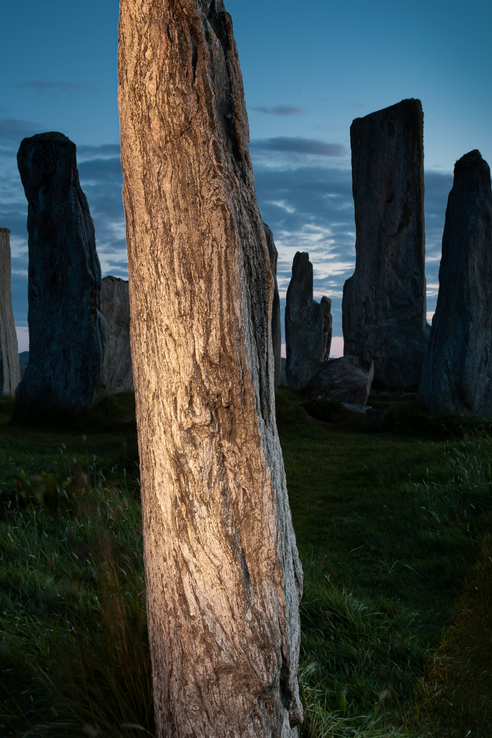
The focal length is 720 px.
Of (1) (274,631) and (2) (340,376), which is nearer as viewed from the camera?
(1) (274,631)

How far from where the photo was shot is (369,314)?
706 inches

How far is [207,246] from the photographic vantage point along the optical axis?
252 cm

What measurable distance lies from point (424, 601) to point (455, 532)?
103 centimetres

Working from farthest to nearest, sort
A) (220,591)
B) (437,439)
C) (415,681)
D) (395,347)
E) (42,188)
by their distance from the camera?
(395,347) → (42,188) → (437,439) → (415,681) → (220,591)

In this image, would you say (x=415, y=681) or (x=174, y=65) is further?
(x=415, y=681)

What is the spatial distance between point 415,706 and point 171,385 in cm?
223

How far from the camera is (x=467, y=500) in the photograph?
21.5ft

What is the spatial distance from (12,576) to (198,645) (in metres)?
2.53

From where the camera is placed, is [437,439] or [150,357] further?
[437,439]

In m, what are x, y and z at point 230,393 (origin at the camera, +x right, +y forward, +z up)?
(-0.06, 2.50, -0.08)

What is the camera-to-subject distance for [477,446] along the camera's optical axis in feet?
28.2

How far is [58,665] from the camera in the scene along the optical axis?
311 centimetres

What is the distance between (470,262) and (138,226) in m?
10.7

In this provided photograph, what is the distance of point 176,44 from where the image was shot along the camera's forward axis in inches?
101

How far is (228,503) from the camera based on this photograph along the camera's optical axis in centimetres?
250

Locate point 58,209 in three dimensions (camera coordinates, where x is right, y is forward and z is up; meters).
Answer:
(-3.69, 13.87, 3.15)

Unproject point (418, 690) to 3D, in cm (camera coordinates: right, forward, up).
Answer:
(87, 388, -163)

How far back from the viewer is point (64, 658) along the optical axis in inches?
119

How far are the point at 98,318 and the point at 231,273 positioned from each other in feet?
37.6

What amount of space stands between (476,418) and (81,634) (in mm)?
8740

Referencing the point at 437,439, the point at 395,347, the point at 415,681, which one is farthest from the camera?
the point at 395,347

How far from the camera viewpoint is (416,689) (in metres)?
3.87
